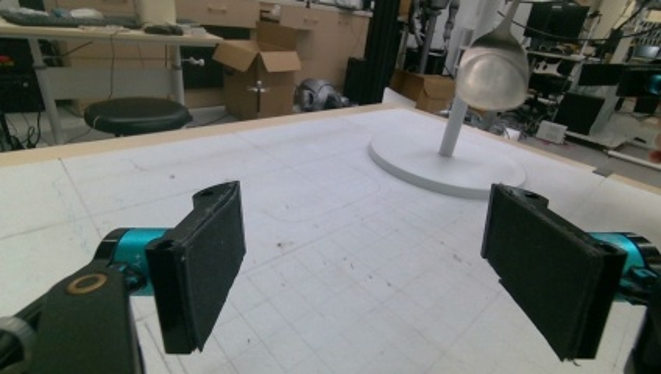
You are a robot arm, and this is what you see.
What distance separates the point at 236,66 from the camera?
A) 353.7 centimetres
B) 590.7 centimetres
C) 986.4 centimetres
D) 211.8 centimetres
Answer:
D
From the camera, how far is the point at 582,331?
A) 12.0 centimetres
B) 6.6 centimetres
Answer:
B
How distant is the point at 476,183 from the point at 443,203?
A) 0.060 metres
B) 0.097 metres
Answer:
A
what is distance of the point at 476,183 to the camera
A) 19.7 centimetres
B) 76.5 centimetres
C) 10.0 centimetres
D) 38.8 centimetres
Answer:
D
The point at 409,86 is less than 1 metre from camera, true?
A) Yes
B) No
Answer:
B
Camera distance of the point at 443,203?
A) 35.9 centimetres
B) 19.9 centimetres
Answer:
A
